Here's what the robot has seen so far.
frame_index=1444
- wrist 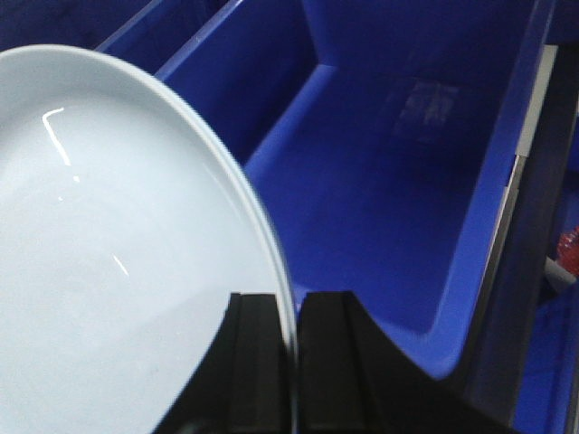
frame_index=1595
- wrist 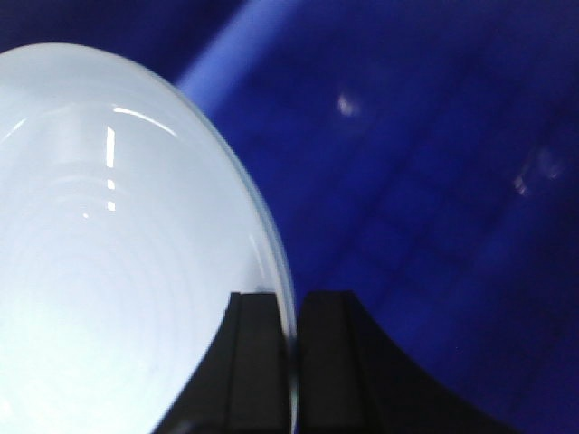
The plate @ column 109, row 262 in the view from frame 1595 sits 14.9 centimetres from the camera.
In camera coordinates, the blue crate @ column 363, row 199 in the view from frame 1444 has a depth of 52.9 centimetres.
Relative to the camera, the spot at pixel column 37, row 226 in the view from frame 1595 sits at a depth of 15.6 centimetres.
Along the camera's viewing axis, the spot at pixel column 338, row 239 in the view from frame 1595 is 26.9 centimetres out.
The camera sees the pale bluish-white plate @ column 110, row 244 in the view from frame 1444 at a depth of 15.0 centimetres.
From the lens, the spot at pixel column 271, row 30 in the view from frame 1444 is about 60.5 centimetres away.
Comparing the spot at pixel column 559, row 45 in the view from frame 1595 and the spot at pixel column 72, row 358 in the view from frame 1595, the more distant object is the spot at pixel column 559, row 45 in the view from frame 1595.
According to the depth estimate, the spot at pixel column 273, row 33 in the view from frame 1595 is 31.2 centimetres from the camera.
